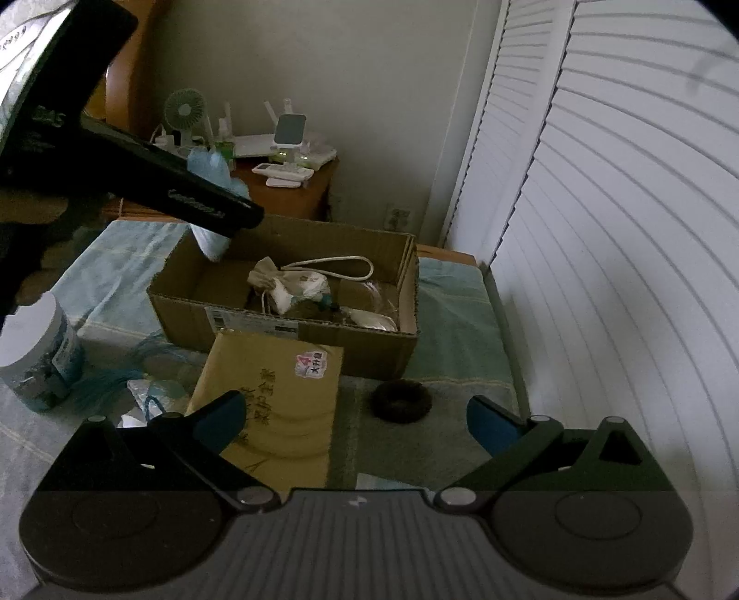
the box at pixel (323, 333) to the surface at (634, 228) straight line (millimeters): 244
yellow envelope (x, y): (272, 406)
